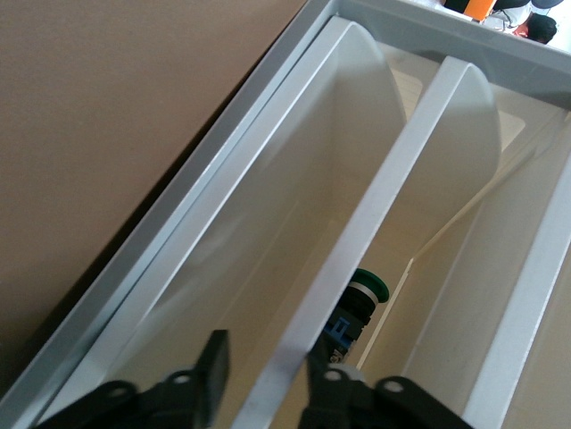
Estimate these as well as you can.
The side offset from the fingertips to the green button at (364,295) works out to 6.7 cm to the right.
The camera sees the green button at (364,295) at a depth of 25.7 cm.
